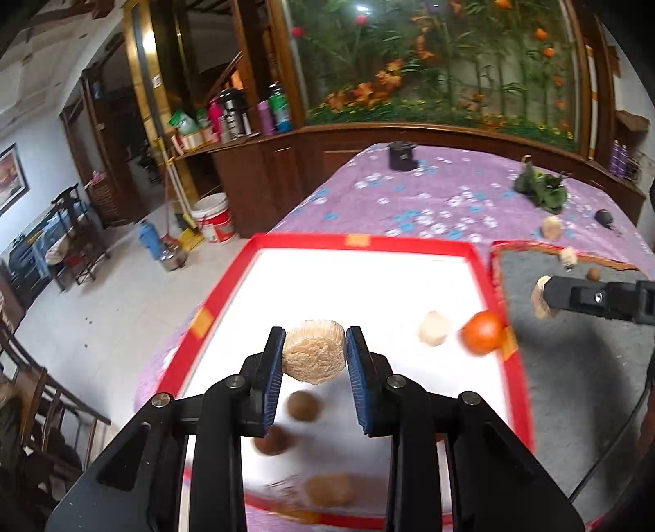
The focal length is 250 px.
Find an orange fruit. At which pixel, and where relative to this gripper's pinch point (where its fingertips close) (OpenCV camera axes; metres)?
(483, 332), offset (0.127, 0.013, 0.024)

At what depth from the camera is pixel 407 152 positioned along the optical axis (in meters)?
0.491

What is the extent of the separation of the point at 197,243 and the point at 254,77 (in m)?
1.424

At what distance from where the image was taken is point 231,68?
1.404 metres

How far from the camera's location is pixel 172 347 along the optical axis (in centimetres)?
22.2

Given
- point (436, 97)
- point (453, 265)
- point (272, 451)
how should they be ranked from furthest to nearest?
1. point (436, 97)
2. point (453, 265)
3. point (272, 451)

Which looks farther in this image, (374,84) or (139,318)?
(139,318)

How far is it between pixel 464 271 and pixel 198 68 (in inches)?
96.43

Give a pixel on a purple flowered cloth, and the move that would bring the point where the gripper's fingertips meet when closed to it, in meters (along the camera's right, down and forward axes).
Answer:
(430, 197), offset (0.207, -0.161, 0.274)

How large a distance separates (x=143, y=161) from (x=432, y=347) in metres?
5.055

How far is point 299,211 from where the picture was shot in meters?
0.412

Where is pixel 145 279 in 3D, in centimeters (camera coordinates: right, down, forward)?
(-141.8, 9.8, 177.8)

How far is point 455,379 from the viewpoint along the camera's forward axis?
15.5 cm

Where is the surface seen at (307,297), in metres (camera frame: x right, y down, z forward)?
(-0.007, 0.029, 0.247)

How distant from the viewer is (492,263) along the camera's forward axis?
24.3 centimetres

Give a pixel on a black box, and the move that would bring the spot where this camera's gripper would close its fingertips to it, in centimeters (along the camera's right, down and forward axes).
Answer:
[403,156], offset (19.7, -28.2, 36.4)

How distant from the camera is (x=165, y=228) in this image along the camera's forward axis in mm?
2415

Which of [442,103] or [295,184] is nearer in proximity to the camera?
[442,103]

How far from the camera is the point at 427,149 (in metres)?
0.642

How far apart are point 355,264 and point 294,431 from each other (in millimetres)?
184
